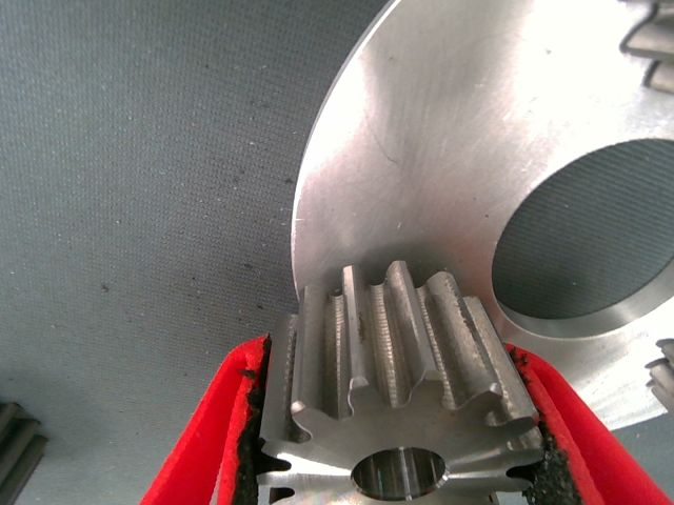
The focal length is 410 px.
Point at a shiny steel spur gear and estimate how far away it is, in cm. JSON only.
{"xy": [396, 402], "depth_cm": 6.4}
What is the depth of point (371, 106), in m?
0.075
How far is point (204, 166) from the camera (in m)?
0.083
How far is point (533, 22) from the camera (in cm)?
6.7
